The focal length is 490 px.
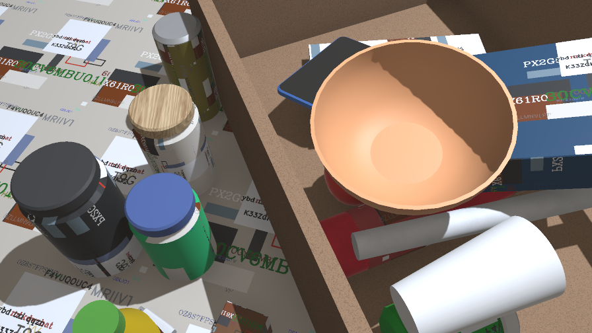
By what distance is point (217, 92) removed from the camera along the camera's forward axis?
0.608m

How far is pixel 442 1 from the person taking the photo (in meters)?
0.732

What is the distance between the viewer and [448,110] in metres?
0.426

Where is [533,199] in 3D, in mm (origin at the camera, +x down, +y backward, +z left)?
(30, -437, -214)

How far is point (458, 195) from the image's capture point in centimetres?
37.7

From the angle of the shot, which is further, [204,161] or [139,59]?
[139,59]

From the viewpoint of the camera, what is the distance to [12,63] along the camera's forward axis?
2.293 feet

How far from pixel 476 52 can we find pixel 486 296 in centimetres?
38.3

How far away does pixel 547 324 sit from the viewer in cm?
44.9

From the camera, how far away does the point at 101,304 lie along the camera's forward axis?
321mm

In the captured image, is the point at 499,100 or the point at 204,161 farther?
the point at 204,161

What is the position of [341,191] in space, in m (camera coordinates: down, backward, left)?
(0.026, -0.493, -0.046)

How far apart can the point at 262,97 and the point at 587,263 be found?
0.410 metres

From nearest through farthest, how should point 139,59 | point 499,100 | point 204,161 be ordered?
point 499,100, point 204,161, point 139,59

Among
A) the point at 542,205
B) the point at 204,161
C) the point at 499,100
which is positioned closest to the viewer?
the point at 499,100

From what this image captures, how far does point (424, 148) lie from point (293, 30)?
327mm

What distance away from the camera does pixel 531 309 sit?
1.503 feet

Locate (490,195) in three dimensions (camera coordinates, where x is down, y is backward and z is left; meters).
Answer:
(0.029, -0.485, -0.195)

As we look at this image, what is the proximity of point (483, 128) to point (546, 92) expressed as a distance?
77 mm

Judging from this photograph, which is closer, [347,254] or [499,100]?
[499,100]

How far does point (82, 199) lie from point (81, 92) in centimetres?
30.9

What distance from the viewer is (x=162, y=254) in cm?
43.4

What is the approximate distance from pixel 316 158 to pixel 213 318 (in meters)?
0.214
